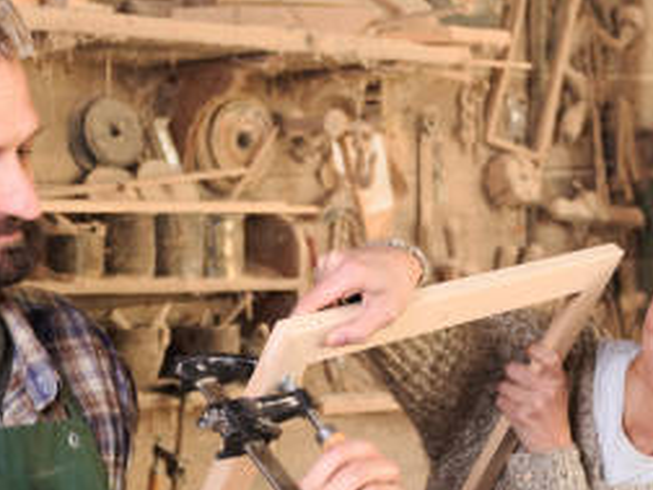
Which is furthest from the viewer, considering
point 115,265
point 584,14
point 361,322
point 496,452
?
point 584,14

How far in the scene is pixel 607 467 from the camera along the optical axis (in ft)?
8.21

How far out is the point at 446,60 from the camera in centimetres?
383

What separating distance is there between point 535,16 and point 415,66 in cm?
119

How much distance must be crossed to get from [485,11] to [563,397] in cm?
252

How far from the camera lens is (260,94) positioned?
4.18 metres

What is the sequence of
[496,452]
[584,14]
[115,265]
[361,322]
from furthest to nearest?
[584,14] > [115,265] > [496,452] > [361,322]

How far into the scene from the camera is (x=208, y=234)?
3.82 m

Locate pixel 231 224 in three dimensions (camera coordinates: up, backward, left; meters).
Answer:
(0.05, -3.86, 0.25)

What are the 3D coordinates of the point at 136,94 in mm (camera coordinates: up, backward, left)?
(397, -3958, 505)

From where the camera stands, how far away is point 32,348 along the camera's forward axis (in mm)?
1967

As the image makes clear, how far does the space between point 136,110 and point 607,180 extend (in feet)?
6.34

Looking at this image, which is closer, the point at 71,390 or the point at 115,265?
the point at 71,390

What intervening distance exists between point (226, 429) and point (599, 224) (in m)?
3.59

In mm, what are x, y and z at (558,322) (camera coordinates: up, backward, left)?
(-126, -2389, -375)

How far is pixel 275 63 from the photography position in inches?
146

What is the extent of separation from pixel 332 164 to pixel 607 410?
1.90 meters

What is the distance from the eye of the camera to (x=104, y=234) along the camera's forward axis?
3655 mm

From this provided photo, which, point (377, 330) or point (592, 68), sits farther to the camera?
point (592, 68)

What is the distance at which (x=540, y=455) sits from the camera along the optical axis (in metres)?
2.34

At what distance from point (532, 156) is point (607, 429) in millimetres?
2403

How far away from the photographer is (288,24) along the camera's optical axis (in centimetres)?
356

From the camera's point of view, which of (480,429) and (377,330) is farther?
(480,429)
